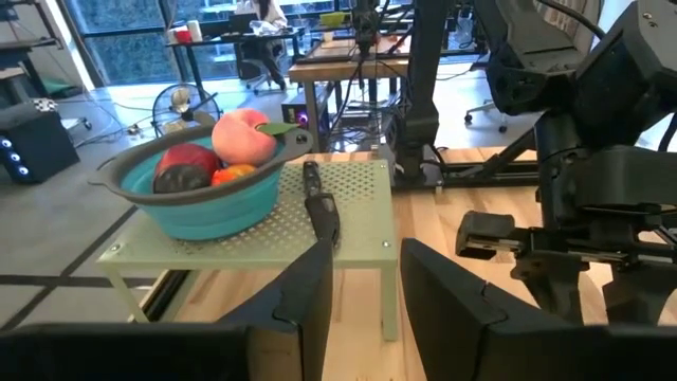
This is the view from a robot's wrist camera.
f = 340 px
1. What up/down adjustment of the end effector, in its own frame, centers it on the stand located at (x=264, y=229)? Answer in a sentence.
Move the gripper 11.1 cm down.
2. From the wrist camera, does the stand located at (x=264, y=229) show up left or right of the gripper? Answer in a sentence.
For the stand located at (x=264, y=229), it's left.
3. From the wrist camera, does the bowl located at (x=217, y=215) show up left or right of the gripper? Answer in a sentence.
For the bowl located at (x=217, y=215), it's left.
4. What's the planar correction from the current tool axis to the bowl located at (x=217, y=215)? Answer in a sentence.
It's 13.2 cm left and 7.9 cm down.
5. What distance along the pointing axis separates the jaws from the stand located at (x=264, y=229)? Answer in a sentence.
That'd be 24.9 cm.
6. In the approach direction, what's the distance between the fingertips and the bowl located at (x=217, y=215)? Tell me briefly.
Around 21.2 cm to go.
